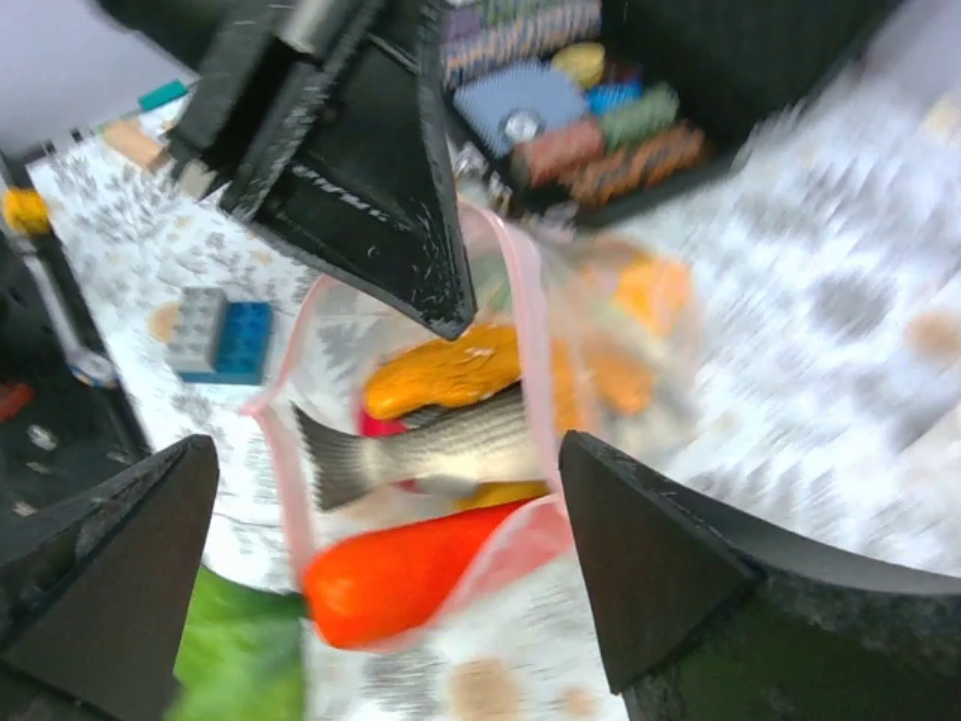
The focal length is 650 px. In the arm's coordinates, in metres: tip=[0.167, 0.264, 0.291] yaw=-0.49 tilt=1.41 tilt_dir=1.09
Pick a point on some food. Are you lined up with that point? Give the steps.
Food: at (382, 579)
Spot straight below the gripper: (402, 578)
Error right in the picture ~ -0.008 m
Error up in the picture ~ -0.001 m
Picture right, in the arm's axes = (cos(yaw), sin(yaw)) = (cos(-0.49), sin(-0.49)) = (0.882, -0.471)
Picture up, in the arm's axes = (-sin(yaw), cos(yaw)) = (0.471, 0.882)
Move = error right * picture right + error up * picture up = -0.008 * (0.882, -0.471) + (-0.001) * (0.471, 0.882) = (-0.008, 0.003) m
Goal = tip + move = (0.167, 0.264) + (-0.008, 0.003) = (0.159, 0.267) m
Distance to move = sqrt((-0.008)**2 + 0.003**2) = 0.009 m
Lined up (within 0.02 m)? 0.009 < 0.02, so yes
